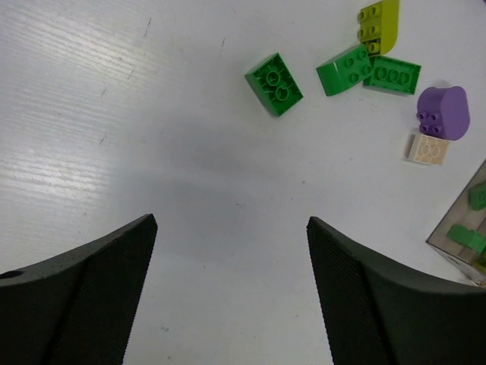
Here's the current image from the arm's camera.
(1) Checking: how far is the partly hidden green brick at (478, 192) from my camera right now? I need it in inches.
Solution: 16 in
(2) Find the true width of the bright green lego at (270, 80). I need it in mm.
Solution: 35 mm
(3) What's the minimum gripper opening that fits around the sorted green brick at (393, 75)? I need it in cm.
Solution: 3 cm
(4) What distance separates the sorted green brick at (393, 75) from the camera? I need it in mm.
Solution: 320 mm
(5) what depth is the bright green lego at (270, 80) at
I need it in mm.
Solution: 274 mm
